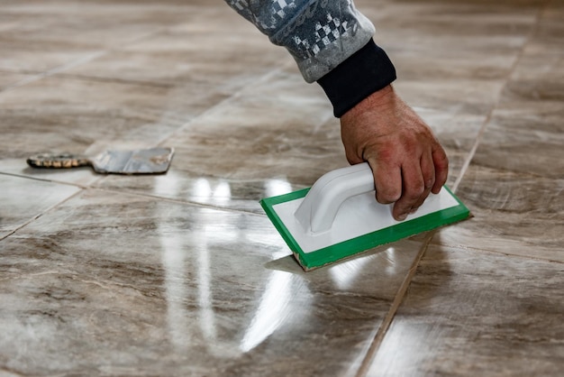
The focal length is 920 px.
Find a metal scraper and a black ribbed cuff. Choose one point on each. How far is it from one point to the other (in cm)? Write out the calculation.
Metal scraper: pixel (110, 161), depth ≈ 131.1 cm
Black ribbed cuff: pixel (358, 78), depth ≈ 104.4 cm
Offset across the image ≈ 34.3 cm
Depth offset = 131.1 - 104.4 = 26.7 cm
Distance = √(offset across the image² + depth offset²) = √(34.3² + 26.7²) = 43.5 cm
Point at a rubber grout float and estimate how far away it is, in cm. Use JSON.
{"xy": [350, 216], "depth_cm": 107.7}
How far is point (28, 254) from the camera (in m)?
1.07
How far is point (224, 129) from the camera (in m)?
1.47
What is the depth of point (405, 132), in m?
1.04
